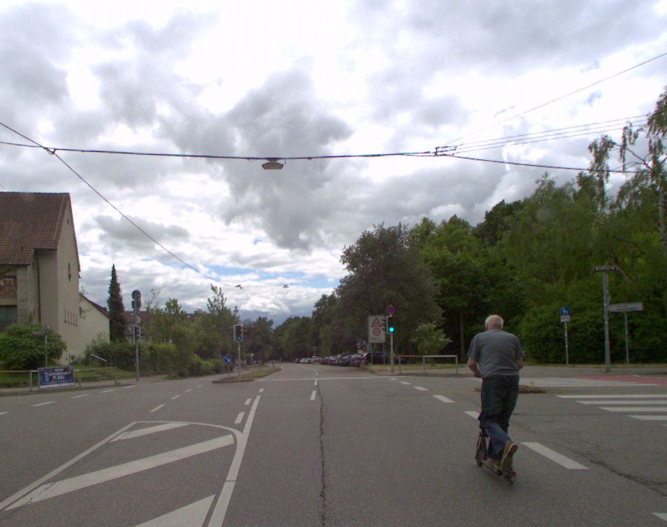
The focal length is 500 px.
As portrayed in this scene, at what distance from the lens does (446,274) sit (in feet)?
151

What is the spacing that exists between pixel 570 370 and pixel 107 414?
65.0ft

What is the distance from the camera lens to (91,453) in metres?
6.43

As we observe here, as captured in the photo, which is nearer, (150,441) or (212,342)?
(150,441)

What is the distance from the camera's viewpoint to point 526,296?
47624 mm

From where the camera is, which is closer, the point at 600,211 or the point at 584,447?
the point at 584,447

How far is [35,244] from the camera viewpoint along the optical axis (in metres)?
31.4

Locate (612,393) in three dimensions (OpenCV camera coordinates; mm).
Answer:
(6879, 3335, 13732)

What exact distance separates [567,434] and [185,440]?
6037 millimetres

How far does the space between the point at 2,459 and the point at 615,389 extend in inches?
581

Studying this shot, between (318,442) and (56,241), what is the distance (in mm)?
31743

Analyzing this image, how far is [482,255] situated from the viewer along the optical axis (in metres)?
49.6

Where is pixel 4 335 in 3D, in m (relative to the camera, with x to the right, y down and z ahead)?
(-18.38, 3.77, 24.83)

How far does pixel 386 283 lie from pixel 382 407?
24780 mm

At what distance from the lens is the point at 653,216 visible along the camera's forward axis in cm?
2760

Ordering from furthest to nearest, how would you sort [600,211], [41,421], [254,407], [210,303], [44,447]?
[210,303] > [600,211] > [254,407] > [41,421] > [44,447]

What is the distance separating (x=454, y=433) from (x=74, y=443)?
6.17 metres

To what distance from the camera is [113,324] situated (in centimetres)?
7300

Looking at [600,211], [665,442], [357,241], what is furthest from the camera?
[357,241]

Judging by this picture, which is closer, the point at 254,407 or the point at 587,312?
the point at 254,407

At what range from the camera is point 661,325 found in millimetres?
26680

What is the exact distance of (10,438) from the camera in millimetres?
7503

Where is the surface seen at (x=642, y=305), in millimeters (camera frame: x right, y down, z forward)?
(13580, 2127, 25378)
